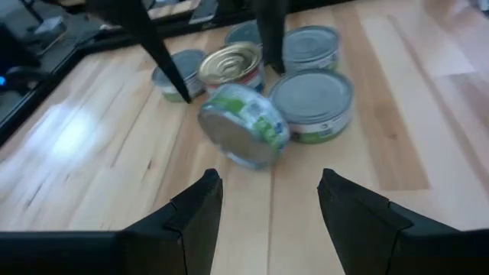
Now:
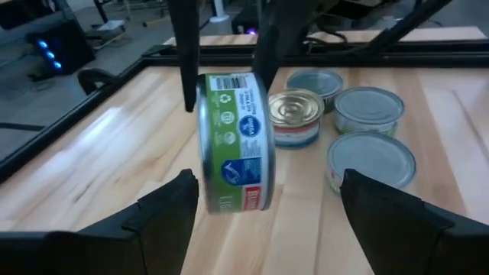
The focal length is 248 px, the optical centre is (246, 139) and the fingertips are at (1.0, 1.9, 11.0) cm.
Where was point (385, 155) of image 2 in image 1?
[324, 87]
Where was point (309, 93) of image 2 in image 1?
[246, 44]
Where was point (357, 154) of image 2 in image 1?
[299, 92]
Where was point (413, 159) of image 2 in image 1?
[349, 84]
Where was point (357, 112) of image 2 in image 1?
[296, 53]
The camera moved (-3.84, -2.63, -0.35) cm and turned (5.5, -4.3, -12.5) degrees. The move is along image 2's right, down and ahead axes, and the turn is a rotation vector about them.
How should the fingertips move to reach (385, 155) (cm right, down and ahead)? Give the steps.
Same point in image 1: (324, 87)
Lens distortion: small
Without the rotation = (324, 87) rotated by (-5.5, 4.3, 12.5) degrees = (351, 130)
Disparity in x = 351 − 385 = -34 px
Pixels from centre = 351 − 246 = 105 px
Depth = (focal length × move right − pixels from centre × move ahead) ÷ disparity = (248 × (-3.84) − 105 × (-0.35)) ÷ (-34) = (-952.32 − (-36.75)) ÷ (-34) = -915.57 ÷ (-34) = 26.9 cm
Right of the camera = (x − centre x) × depth ÷ focal length = (385 − 246) × 26.9 ÷ 248 = 15.1 cm
Down from the camera = (y − centre y) × depth ÷ focal length = (155 − 139) × 26.9 ÷ 248 = 1.7 cm
From the fingertips = (right, down, depth) − fingertips = (15.1, 1.7, 26.9) − (1.0, 1.9, 11.0) = (14.1, -0.2, 15.9) cm
Would the fingertips close on that exact spot? no
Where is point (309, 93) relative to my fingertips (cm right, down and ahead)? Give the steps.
Same point in image 1: (246, 44)
Lens distortion: small
Without the rotation = (246, 44) rotated by (-5.5, 4.3, 12.5) degrees = (282, 74)
Disparity in x = 282 − 309 = -27 px
Pixels from centre = 282 − 246 = 36 px
Depth = (focal length × move right − pixels from centre × move ahead) ÷ disparity = (248 × (-3.84) − 36 × (-0.35)) ÷ (-27) = (-952.32 − (-12.6)) ÷ (-27) = -939.72 ÷ (-27) = 34.8 cm
Right of the camera = (x − centre x) × depth ÷ focal length = (309 − 246) × 34.8 ÷ 248 = 8.8 cm
Down from the camera = (y − centre y) × depth ÷ focal length = (93 − 139) × 34.8 ÷ 248 = -6.5 cm
From the fingertips = (right, down, depth) − fingertips = (8.8, -6.5, 34.8) − (1.0, 1.9, 11.0) = (7.8, -8.4, 23.8) cm
Would the fingertips close on that exact spot? no
